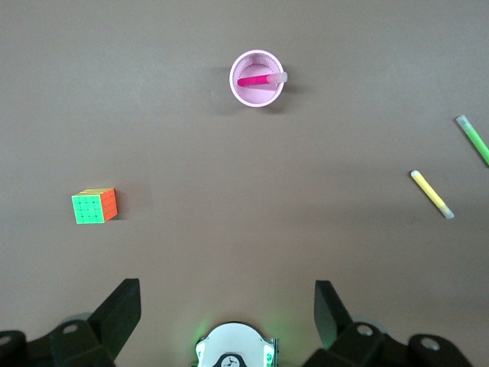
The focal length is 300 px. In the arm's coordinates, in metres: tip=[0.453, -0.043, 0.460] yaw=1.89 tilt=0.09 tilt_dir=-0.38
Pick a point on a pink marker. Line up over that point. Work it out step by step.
Pink marker: at (277, 78)
Going straight down, the gripper lands at: (255, 181)
Offset right in the picture: about 0.043 m
Offset up in the picture: about 0.184 m
Picture right, in the arm's axes = (cos(yaw), sin(yaw)) = (cos(1.89), sin(1.89)) = (-0.314, 0.949)
Picture up, in the arm's axes = (-sin(yaw), cos(yaw)) = (-0.949, -0.314)
Move = offset right * picture right + offset up * picture up = 0.043 * (-0.314, 0.949) + 0.184 * (-0.949, -0.314) = (-0.188, -0.017) m
New position = tip + move = (0.453, -0.043) + (-0.188, -0.017) = (0.265, -0.060) m
Distance to move = sqrt((-0.188)^2 + (-0.017)^2) = 0.189 m
Lined up already (within 0.02 m)? 0.189 >= 0.02, so no
